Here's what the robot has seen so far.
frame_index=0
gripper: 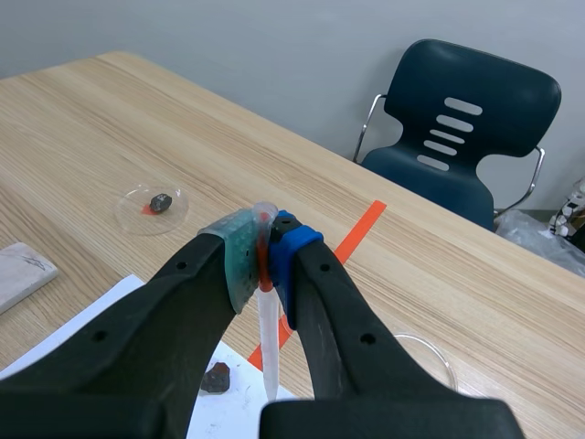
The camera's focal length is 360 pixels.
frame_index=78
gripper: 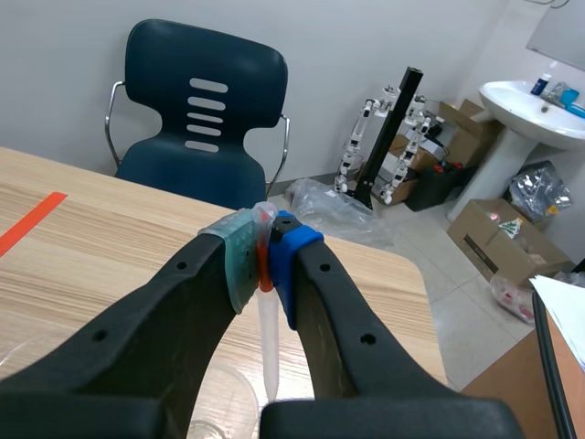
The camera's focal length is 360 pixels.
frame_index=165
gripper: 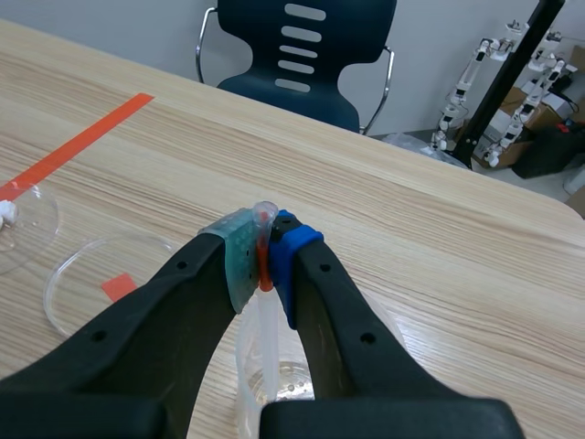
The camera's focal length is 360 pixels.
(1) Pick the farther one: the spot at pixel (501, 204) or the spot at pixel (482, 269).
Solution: the spot at pixel (501, 204)
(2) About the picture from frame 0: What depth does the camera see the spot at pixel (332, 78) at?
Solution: 1.114 meters
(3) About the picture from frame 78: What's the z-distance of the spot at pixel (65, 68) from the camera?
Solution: 0.968 meters
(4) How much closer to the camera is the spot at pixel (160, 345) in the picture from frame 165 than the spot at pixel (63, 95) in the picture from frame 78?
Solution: 0.935 meters
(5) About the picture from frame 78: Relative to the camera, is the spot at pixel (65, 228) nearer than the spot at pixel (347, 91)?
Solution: yes
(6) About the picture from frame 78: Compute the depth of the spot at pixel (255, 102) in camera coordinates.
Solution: 1.050 meters
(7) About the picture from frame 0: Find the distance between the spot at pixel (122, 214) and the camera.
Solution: 0.457 meters
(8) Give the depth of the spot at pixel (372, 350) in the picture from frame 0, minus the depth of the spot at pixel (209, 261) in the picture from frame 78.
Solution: -0.029 meters
